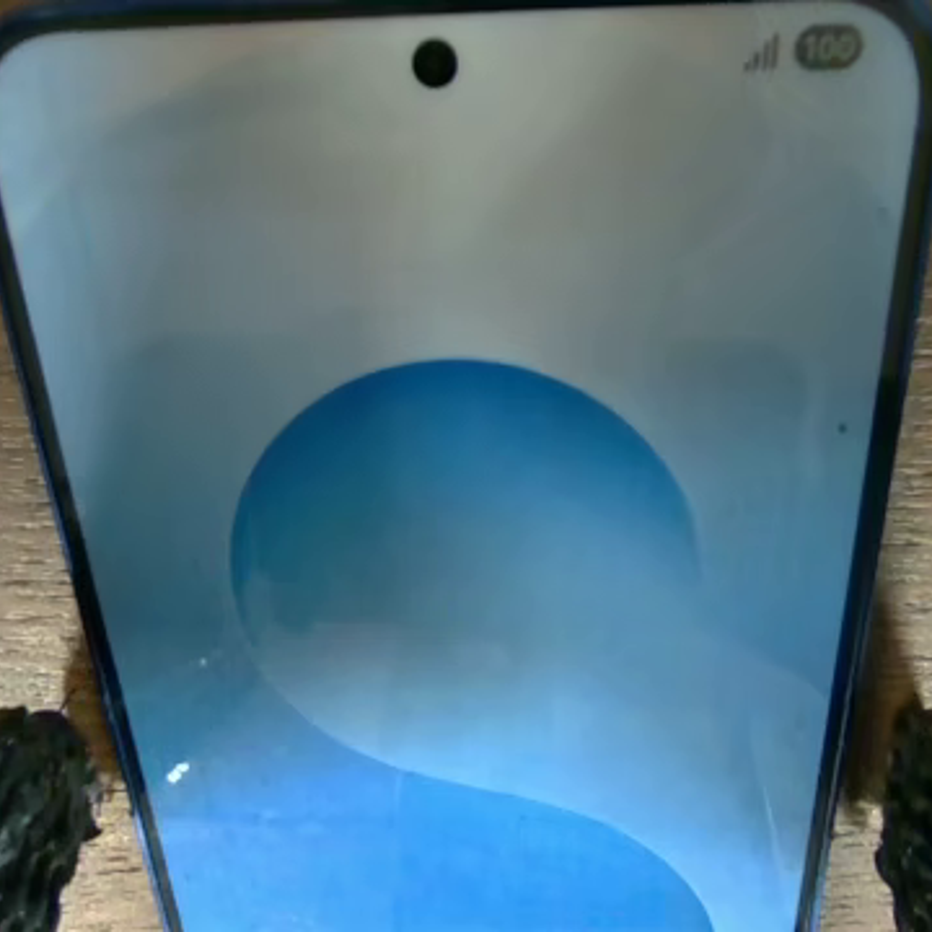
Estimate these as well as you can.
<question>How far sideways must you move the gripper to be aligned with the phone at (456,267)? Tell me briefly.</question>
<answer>Roughly 0.3 cm to the left for the phone at (456,267).</answer>
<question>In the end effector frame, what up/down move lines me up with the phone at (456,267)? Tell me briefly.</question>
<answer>I'd say 5.6 cm up.</answer>
